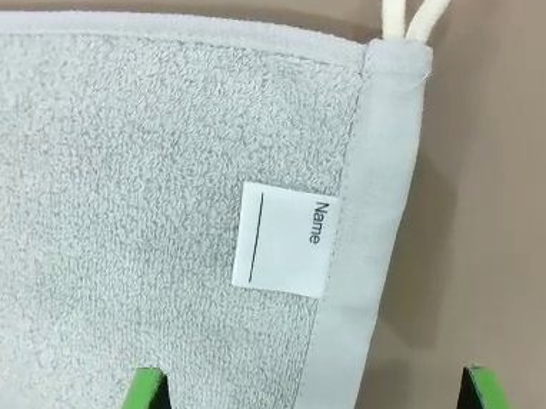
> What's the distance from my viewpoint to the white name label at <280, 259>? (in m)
Roughly 0.153 metres.
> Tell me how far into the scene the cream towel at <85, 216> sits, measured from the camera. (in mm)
Roughly 153 millimetres.
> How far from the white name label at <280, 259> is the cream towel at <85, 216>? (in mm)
Roughly 63 millimetres.
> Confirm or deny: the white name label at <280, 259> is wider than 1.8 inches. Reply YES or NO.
NO.
